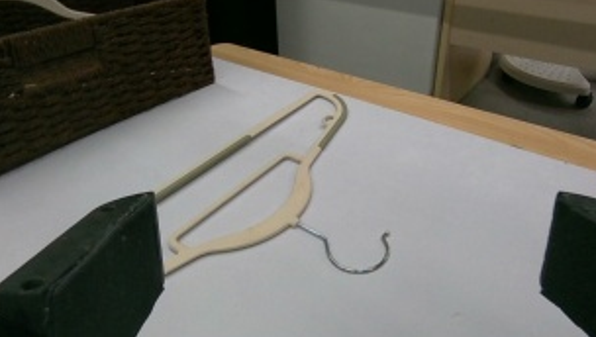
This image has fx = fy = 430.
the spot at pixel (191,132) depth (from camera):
483 mm
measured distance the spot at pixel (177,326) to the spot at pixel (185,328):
6 mm
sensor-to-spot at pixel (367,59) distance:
1703 mm
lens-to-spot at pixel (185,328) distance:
273 mm
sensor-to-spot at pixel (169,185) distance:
388 mm
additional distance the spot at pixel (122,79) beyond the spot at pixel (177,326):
217 mm
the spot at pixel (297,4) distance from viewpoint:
1794 mm
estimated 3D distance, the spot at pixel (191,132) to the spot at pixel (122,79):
100 mm
